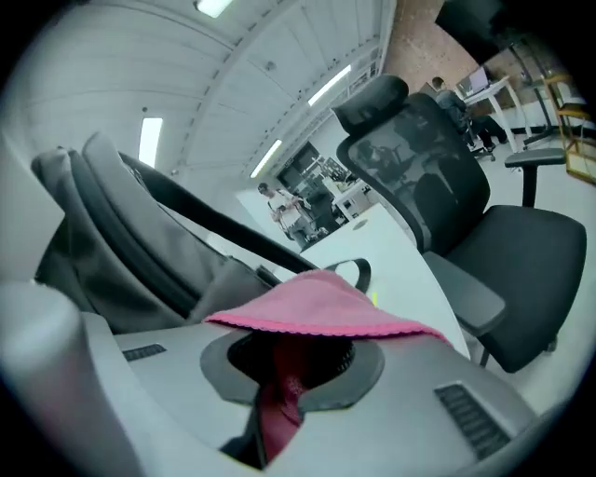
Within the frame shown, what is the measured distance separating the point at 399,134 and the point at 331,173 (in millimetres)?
1307

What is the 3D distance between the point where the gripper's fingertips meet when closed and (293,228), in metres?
2.315

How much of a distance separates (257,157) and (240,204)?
1382 mm

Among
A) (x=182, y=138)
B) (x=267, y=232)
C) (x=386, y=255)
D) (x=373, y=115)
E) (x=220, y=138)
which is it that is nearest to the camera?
(x=386, y=255)

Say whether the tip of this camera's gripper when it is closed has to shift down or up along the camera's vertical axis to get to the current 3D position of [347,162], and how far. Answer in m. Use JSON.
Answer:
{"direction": "up", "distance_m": 0.331}

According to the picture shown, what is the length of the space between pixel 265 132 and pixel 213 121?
5.104 feet

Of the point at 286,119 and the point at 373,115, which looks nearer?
the point at 373,115

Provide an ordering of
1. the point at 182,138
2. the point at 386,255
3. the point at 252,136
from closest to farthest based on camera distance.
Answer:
1. the point at 386,255
2. the point at 182,138
3. the point at 252,136

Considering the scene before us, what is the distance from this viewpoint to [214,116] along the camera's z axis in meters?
1.640

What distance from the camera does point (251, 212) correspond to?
3.596 m

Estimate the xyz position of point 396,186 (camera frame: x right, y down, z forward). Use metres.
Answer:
(0.377, -0.184, 0.441)

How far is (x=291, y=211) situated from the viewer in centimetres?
242.6

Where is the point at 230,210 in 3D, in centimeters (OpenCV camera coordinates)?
(-179.3, -74.9, 375.3)

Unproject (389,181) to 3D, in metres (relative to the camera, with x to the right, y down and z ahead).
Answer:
(0.352, -0.205, 0.445)

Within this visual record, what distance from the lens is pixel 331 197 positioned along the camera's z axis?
84.29 inches

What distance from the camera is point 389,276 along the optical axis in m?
0.184

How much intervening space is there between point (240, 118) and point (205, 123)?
0.891 metres

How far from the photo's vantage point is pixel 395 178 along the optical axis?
1.432ft

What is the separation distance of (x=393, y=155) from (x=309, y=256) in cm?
51.9

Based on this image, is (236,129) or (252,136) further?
(252,136)

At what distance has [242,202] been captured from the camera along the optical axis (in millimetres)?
3545

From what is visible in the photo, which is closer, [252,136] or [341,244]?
[341,244]

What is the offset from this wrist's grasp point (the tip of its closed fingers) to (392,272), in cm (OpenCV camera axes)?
(15.6, 0.1, 7.9)

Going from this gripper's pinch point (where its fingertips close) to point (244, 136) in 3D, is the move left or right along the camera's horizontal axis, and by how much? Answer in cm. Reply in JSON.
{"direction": "left", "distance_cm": 106.1}

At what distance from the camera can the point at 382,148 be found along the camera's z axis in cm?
43.2

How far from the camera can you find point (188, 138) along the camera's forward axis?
1591mm

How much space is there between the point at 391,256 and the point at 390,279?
53 millimetres
